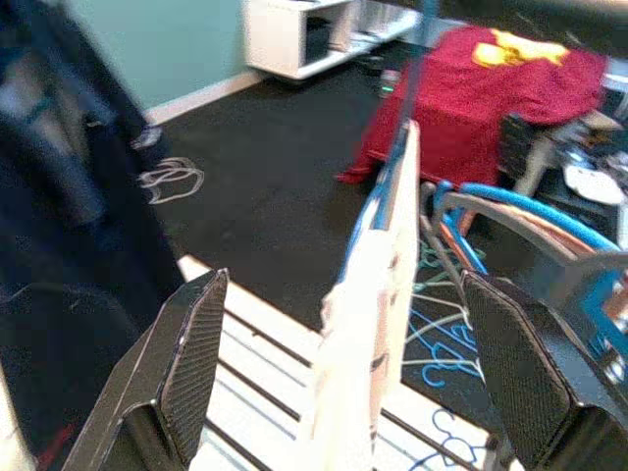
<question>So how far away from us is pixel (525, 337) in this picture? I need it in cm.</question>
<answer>Maybe 8 centimetres.</answer>
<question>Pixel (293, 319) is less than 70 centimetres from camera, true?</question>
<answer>no</answer>
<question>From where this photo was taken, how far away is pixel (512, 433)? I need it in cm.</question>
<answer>8 centimetres or so.</answer>
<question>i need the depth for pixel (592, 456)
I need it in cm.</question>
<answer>About 7 centimetres from the camera.</answer>
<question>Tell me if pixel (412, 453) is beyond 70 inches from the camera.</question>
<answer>no</answer>
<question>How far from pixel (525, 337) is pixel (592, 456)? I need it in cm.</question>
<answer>Close to 2 centimetres.</answer>
